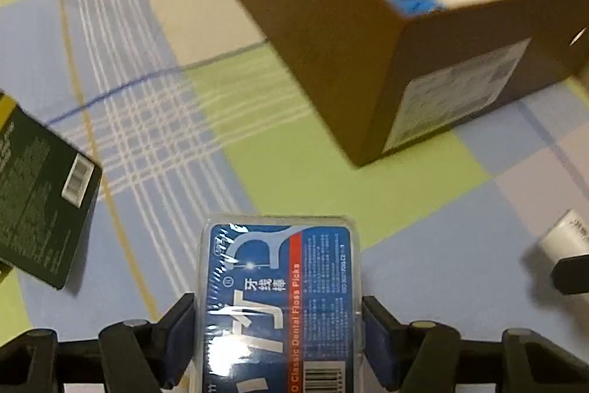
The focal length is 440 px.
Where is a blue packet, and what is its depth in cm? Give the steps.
Location: (278, 283)
Edges: (197, 319), (358, 322)
Span in the image = √((358 − 197)² + (322 − 319)²) = 161 px
Actual span ≈ 4.6 cm
Distance = focal length × actual span / span in the image = 440 × 4.6 / 161 = 12.6 cm
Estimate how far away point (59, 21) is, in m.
0.309
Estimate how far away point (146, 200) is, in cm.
24.0
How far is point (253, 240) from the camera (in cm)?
12.8
